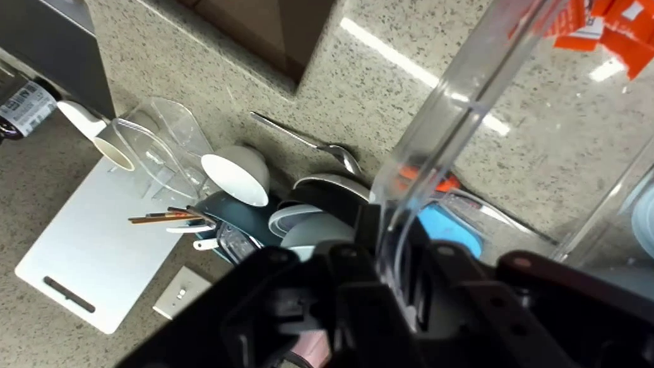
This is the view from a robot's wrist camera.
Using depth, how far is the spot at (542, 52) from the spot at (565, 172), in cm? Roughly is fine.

Estimated: 14 centimeters.

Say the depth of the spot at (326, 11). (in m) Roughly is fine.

About 0.69 meters from the camera.

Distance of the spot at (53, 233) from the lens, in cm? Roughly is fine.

Close to 98 centimeters.

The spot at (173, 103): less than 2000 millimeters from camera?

Yes.

